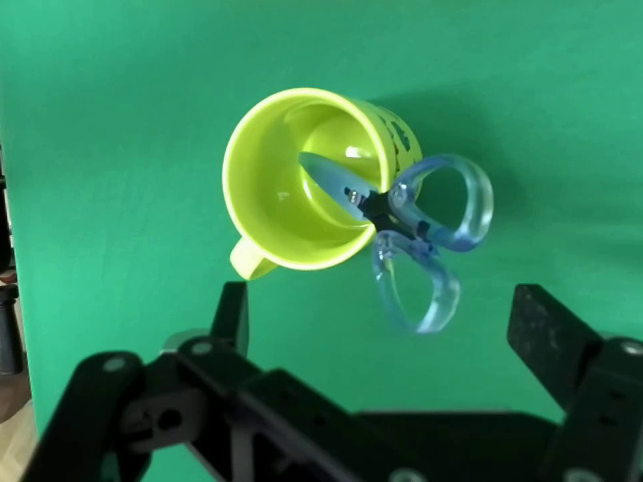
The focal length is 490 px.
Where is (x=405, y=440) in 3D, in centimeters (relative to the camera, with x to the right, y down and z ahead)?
(1.5, 3.6, 8.9)

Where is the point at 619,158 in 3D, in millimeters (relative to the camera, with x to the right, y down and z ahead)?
(157, -43, 270)

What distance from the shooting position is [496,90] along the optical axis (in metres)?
0.284

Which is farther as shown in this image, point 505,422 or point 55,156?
point 55,156

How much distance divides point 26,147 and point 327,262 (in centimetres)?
34.1

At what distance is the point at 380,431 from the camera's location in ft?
0.292

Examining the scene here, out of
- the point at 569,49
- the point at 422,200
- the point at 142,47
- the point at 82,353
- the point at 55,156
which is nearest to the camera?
the point at 569,49

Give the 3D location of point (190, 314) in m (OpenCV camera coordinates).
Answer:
(-0.107, 0.060, 0.393)

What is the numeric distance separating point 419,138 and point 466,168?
0.151m

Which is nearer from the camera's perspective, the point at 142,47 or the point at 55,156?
the point at 142,47

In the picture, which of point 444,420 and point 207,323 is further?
point 207,323

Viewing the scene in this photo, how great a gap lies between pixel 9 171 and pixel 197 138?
0.702ft

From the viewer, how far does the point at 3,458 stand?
175.1 cm

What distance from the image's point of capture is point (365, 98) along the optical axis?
310 millimetres

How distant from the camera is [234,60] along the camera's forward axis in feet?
1.104

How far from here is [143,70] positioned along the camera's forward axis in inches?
14.33

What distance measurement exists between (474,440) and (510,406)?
0.250 metres

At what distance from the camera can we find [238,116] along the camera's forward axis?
34.3 cm

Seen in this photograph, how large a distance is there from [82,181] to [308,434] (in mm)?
392

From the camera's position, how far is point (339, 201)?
0.246 metres

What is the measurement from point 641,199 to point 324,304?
19.5 centimetres

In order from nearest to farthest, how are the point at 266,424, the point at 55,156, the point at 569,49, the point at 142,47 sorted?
the point at 266,424 < the point at 569,49 < the point at 142,47 < the point at 55,156

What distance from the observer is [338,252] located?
239 mm
